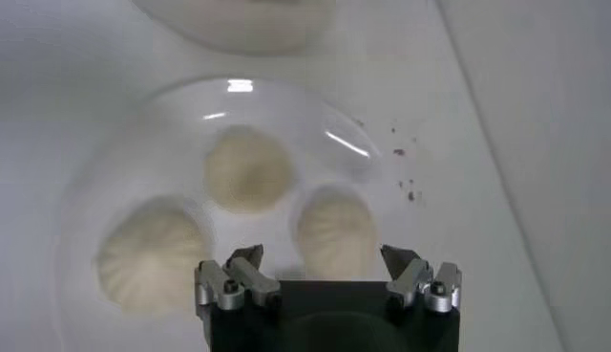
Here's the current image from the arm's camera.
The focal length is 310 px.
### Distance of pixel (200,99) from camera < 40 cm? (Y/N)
Y.

